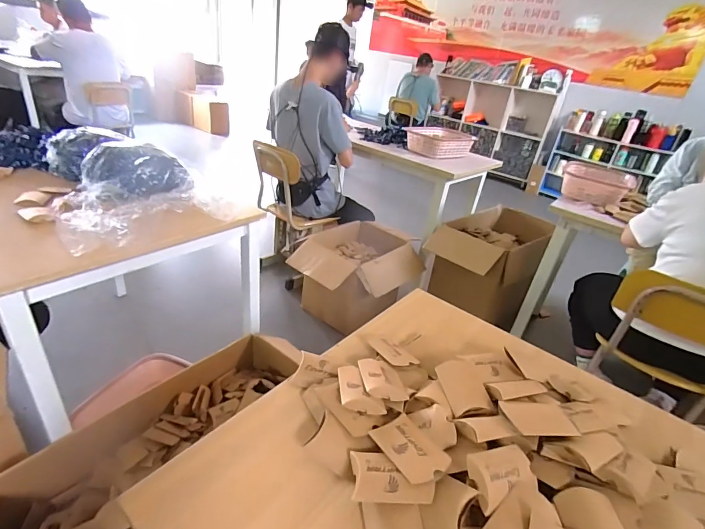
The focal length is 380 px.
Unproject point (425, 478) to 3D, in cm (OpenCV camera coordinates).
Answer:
(7.7, 22.3, 39.2)

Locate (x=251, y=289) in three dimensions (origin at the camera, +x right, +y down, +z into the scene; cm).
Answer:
(-30.2, 7.5, 114.4)

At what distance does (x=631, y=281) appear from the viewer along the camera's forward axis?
1.041 m

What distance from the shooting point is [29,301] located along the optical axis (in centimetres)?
69.4

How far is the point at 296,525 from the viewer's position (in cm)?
37.5

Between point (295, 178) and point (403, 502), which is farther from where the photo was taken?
point (295, 178)

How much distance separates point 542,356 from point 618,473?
242 millimetres

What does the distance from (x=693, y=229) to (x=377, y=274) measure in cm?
103.9

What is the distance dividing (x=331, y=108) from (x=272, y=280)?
102.8 centimetres

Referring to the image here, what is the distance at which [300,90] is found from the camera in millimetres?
1757

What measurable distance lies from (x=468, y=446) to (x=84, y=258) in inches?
30.73

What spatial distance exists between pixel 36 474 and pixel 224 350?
487mm

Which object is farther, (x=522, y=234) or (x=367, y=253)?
(x=522, y=234)

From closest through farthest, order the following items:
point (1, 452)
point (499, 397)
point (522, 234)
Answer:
point (499, 397) → point (1, 452) → point (522, 234)

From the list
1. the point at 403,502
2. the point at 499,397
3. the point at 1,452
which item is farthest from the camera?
the point at 1,452

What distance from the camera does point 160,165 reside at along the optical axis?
1025mm

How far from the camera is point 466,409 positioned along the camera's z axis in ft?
1.564

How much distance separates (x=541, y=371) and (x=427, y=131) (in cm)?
174.7

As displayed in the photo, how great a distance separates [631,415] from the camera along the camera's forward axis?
0.541 meters

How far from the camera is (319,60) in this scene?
171.6 cm

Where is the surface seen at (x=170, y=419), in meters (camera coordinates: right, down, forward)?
(-0.479, 0.409, 0.999)

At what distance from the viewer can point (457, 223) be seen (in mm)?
2149

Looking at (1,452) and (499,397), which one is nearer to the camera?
(499,397)
